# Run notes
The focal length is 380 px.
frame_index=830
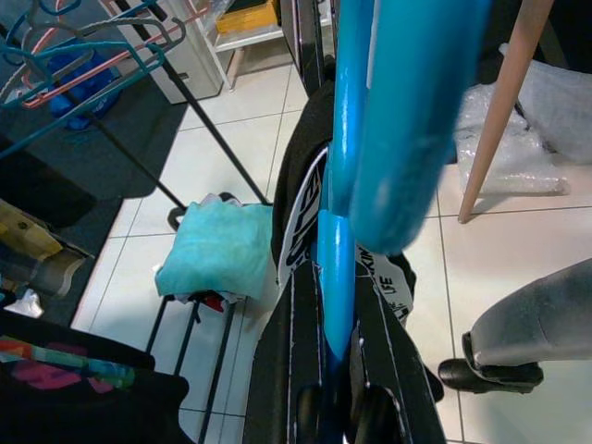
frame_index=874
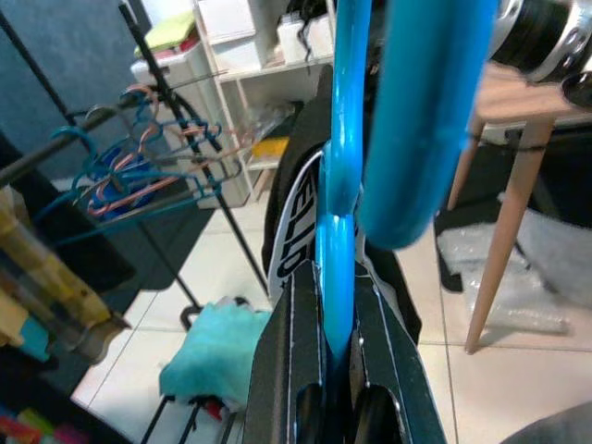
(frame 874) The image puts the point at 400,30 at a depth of 0.070 m.
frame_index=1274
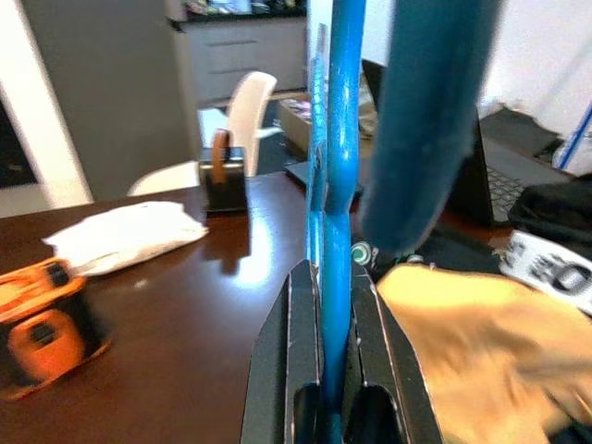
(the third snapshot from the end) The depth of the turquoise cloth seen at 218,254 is 0.956 m.
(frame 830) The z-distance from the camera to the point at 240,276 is 0.939 m.
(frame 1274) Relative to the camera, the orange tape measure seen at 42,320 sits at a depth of 0.281 m.
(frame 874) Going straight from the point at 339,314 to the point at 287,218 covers 0.058 m.
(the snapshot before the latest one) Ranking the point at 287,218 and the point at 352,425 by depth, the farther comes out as the point at 287,218.
